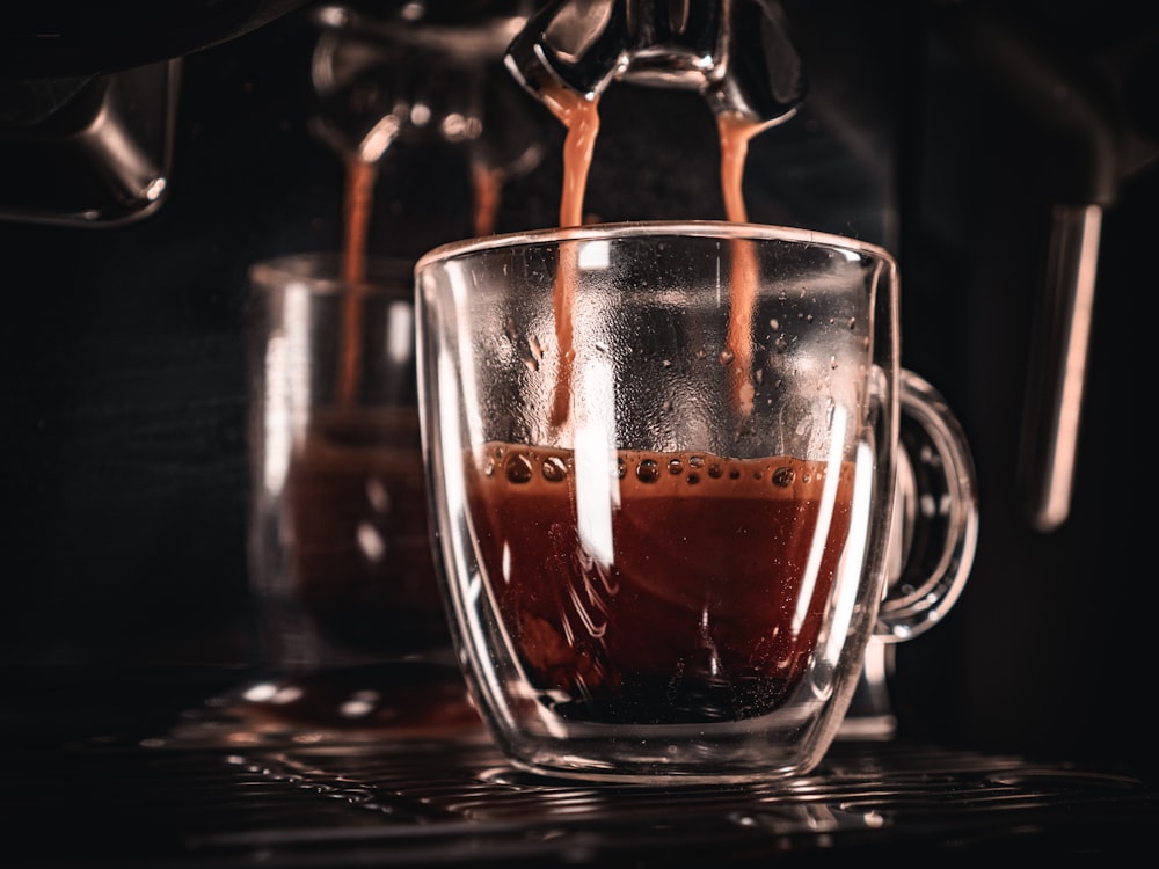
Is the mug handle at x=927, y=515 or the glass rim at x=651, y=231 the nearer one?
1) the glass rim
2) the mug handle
1) the glass rim
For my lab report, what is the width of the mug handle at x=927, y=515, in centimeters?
1.3 cm
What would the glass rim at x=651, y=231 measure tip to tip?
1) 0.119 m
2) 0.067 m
2) 0.067 m
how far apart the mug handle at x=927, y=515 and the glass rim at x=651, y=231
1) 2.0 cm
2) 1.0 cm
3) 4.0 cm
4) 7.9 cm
4) 7.9 cm
